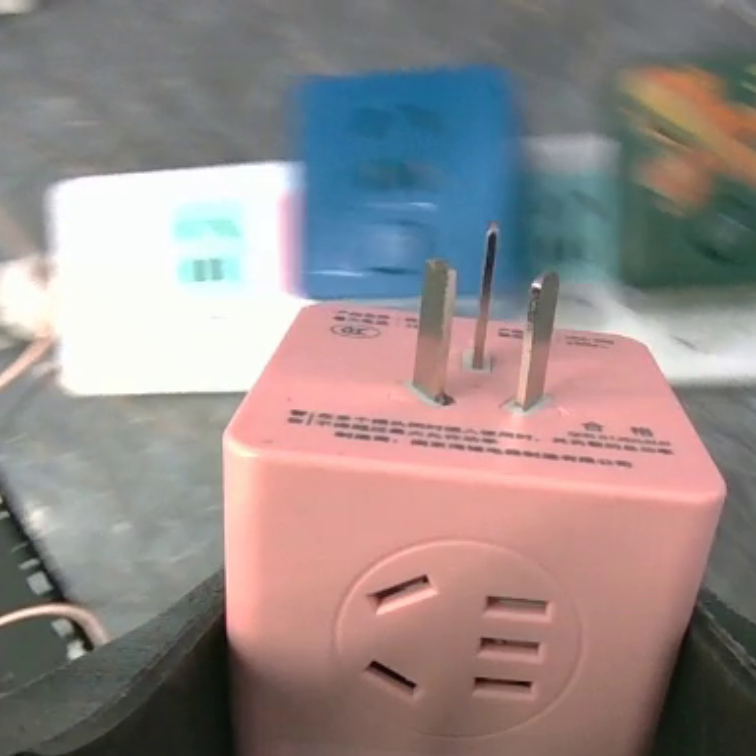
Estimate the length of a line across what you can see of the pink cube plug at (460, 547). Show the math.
Physical size ≈ 5.9 cm
Edge pixels: (225, 527), (706, 568)
Size in the image = √((706 − 225)² + (568 − 527)²) = 483 px
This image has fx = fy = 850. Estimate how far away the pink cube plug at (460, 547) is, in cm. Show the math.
Distance from the camera = focal length × physical size ÷ size in the image = 850 × 5.9 ÷ 483 = 10.4 cm
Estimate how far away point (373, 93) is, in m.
0.222
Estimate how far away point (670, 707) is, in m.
0.117
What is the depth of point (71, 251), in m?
0.307
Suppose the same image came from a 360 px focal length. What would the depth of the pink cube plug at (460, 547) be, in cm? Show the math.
Distance from the camera = focal length × physical size ÷ size in the image = 360 × 5.9 ÷ 483 = 4.4 cm
